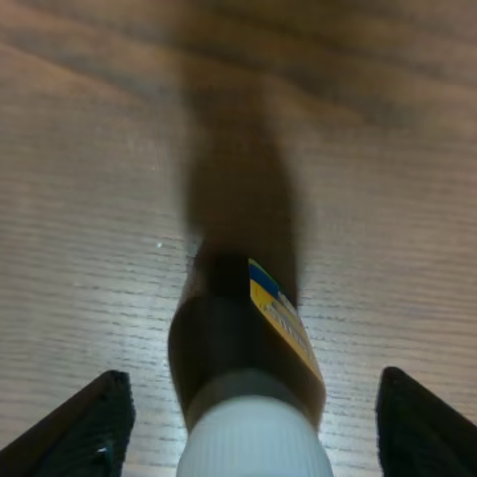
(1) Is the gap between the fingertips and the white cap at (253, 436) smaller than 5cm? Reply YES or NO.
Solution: YES
